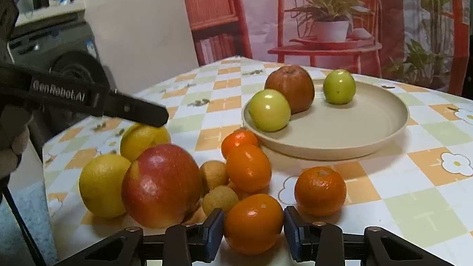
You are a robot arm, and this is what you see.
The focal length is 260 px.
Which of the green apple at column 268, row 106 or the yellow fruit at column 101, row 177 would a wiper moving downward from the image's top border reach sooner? The green apple
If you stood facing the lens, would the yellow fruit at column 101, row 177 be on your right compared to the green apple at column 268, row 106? Yes
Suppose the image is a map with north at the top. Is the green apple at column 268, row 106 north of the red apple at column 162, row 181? Yes
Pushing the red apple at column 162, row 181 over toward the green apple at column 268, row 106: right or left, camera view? Right
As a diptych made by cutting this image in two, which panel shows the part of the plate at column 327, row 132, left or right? Right
